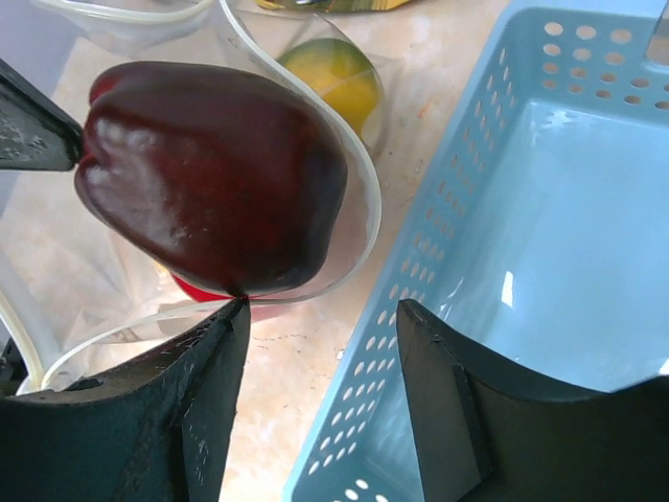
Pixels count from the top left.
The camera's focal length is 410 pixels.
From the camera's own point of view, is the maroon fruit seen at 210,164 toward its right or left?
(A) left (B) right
A
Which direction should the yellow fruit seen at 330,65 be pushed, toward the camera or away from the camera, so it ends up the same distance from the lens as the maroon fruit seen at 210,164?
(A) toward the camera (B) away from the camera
A
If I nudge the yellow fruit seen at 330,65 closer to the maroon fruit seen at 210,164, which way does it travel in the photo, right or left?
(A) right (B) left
B
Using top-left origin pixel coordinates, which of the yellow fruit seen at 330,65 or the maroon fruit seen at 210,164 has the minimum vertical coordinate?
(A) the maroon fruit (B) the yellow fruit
B
